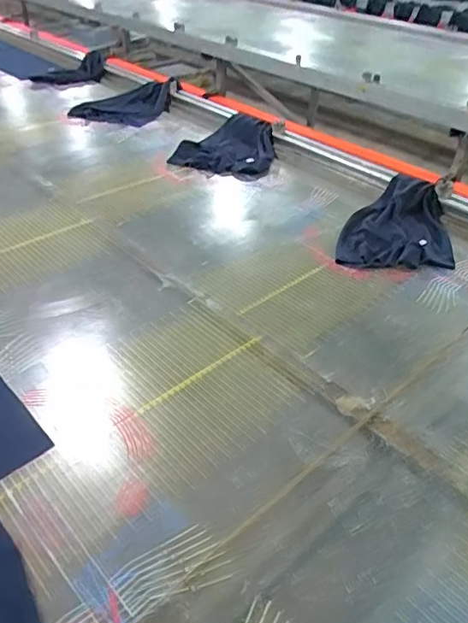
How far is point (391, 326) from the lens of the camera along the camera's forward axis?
0.829 metres

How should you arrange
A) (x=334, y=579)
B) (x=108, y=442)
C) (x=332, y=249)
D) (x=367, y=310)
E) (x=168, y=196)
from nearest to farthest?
1. (x=334, y=579)
2. (x=108, y=442)
3. (x=367, y=310)
4. (x=332, y=249)
5. (x=168, y=196)

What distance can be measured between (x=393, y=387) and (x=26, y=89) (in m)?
2.006

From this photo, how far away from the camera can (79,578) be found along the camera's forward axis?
50.2 centimetres

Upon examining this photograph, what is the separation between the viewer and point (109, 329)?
80.2 cm

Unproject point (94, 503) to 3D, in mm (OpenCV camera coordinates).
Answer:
(-156, 215, 563)

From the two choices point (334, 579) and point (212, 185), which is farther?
point (212, 185)

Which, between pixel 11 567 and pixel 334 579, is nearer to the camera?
pixel 11 567

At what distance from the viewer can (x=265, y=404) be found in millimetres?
686

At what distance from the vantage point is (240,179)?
1.291 meters

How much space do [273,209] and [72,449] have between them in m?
0.759

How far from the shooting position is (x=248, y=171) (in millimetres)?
1330

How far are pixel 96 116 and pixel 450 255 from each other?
4.132ft

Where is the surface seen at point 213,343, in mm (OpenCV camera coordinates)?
(-31, 50, 774)

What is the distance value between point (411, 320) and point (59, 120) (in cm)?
137.9

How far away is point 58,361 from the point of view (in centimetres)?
72.9

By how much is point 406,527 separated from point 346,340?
0.309m

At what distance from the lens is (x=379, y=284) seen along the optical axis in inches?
36.69

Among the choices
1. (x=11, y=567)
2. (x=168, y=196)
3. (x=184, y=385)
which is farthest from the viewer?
(x=168, y=196)

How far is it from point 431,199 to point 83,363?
0.860 metres

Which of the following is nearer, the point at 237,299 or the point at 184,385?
the point at 184,385

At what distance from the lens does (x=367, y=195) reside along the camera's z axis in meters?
1.202

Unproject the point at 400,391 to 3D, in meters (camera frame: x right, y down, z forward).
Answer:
(0.237, 0.114, 0.718)
